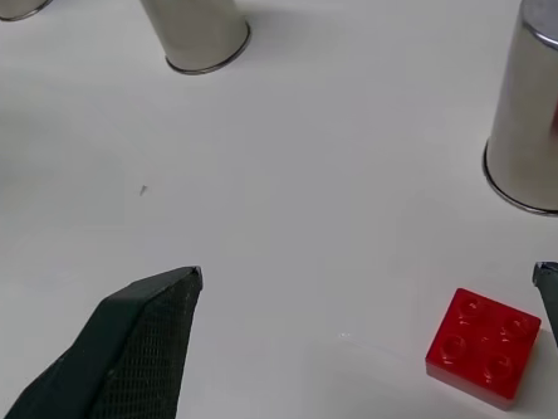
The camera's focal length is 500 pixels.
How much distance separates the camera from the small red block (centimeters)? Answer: 17.0 centimeters
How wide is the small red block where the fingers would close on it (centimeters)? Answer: 3.1 centimeters
